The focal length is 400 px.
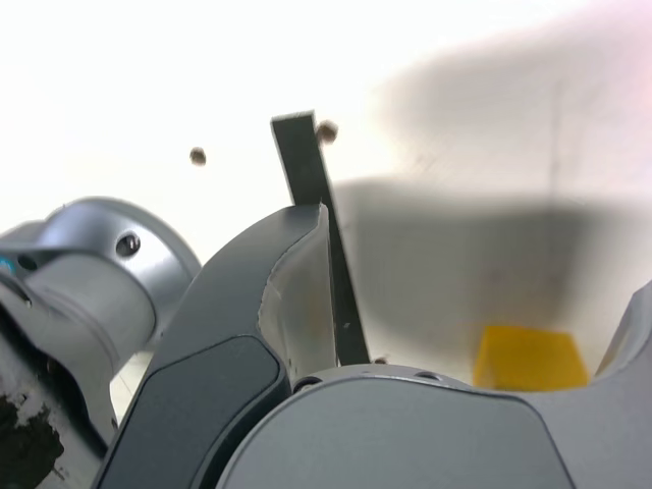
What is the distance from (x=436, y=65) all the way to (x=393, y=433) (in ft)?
0.443

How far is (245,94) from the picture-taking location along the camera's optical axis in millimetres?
169

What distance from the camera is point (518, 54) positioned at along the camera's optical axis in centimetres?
13.9

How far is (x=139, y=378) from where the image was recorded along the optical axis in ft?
0.966

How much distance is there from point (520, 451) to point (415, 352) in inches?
6.93

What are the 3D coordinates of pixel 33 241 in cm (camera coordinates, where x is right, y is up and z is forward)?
(-15.6, 0.2, 21.2)

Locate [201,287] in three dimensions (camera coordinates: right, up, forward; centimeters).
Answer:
(-2.7, -0.9, 8.7)

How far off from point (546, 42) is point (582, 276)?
0.330ft

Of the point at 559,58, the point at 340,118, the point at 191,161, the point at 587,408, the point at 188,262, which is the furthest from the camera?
the point at 188,262

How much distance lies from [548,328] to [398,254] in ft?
0.271

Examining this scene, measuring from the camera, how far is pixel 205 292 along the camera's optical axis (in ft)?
0.281

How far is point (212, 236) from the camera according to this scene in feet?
0.693

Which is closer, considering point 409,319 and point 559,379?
point 559,379

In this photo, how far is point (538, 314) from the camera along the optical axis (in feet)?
0.624

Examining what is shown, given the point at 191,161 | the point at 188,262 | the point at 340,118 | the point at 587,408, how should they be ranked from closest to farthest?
the point at 587,408, the point at 340,118, the point at 191,161, the point at 188,262

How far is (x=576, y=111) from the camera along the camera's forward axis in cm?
14.4

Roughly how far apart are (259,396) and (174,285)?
0.544 ft

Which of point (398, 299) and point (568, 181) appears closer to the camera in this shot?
point (568, 181)

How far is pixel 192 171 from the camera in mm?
193

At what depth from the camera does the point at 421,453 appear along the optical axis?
5.1cm

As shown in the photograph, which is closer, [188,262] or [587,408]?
[587,408]

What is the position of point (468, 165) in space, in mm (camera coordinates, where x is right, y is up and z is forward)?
(60, 33, 163)

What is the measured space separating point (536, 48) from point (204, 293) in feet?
0.452
